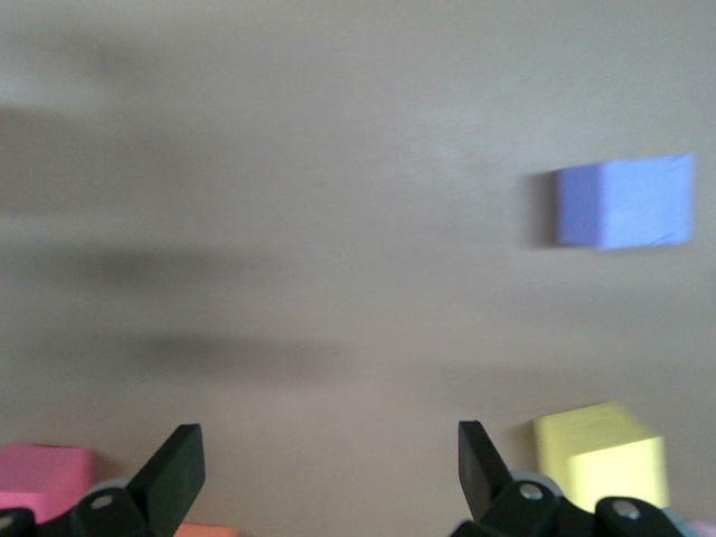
<question>How far must the end effector travel sideways and vertically to aim directly at the cube at x=618, y=204?
(A) 18.8 centimetres left, then 8.9 centimetres down
(B) 18.8 centimetres left, then 8.9 centimetres up
(C) 18.8 centimetres right, then 8.9 centimetres down
(D) 18.8 centimetres right, then 8.9 centimetres up</question>
<answer>D</answer>
<question>How far must the end effector travel sideways and vertically to aim directly at the red block at x=46, y=480?
(A) 22.1 centimetres left, then 11.3 centimetres up
(B) 22.1 centimetres right, then 11.3 centimetres up
(C) 22.1 centimetres right, then 11.3 centimetres down
(D) 22.1 centimetres left, then 11.3 centimetres down</question>
<answer>D</answer>
<question>Along the approach vector, what's the offset from the TCP to the cube at x=618, y=204?
(A) 13.9 centimetres
(B) 52.1 centimetres
(C) 100.9 centimetres
(D) 26.9 centimetres</question>
<answer>A</answer>
